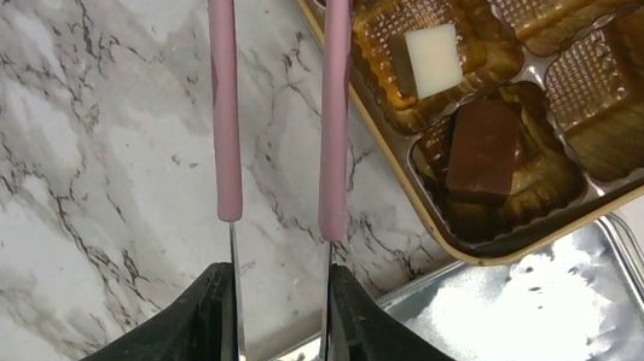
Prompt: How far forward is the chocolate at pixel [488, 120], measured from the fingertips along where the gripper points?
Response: 2.1 inches

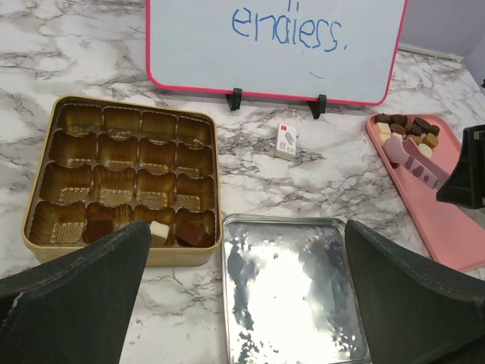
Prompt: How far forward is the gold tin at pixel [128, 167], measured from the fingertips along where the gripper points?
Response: 7.4 inches

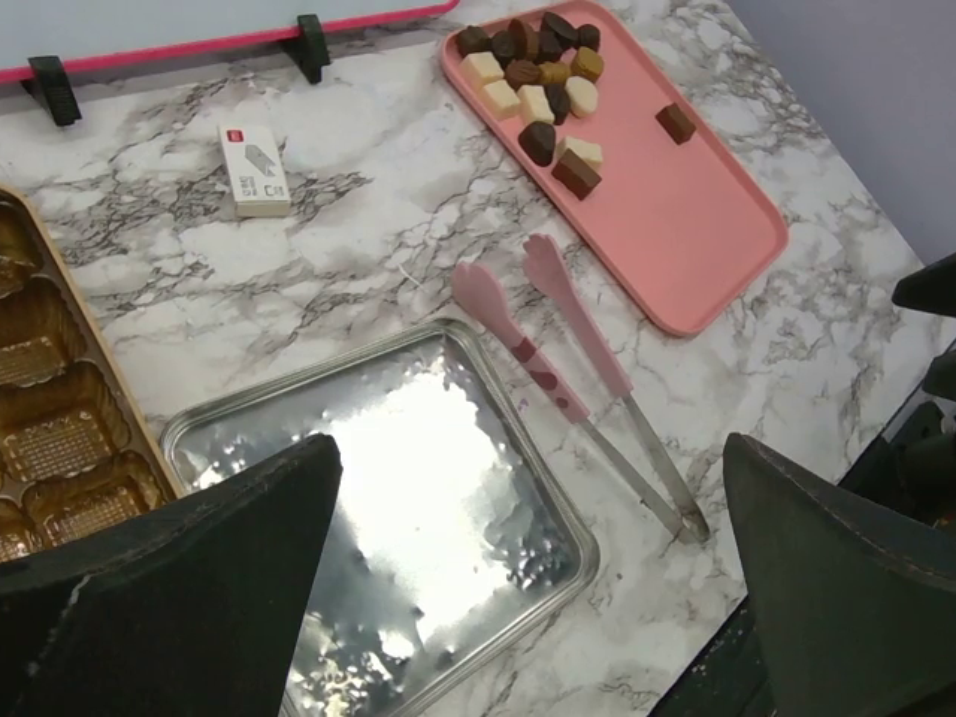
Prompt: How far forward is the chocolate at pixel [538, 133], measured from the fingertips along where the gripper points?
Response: 15.0 inches

